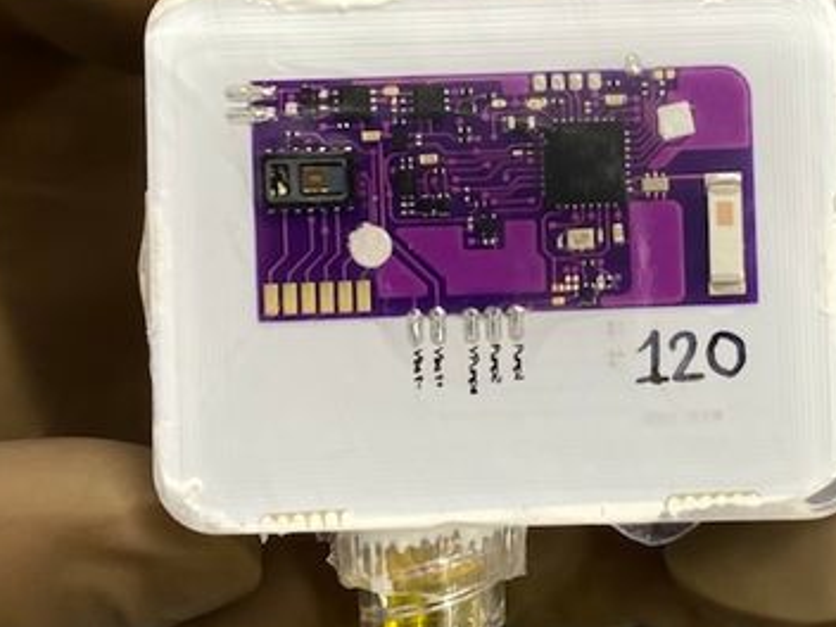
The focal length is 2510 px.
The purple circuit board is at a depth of 19.5 cm.
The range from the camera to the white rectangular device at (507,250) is 19.6 cm.
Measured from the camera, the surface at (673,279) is 19.8 cm away.
